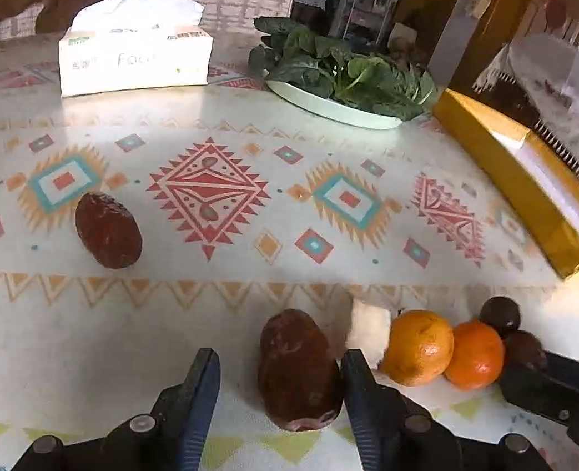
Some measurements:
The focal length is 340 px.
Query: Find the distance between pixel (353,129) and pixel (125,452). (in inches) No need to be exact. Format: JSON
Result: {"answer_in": 12}
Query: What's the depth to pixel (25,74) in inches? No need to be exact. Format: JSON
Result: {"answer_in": 11}
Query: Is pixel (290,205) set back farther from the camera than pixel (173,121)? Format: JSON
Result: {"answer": false}
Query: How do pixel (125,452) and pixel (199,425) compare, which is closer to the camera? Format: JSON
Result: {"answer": "pixel (125,452)"}
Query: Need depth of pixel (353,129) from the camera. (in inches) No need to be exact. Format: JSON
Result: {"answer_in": 12}
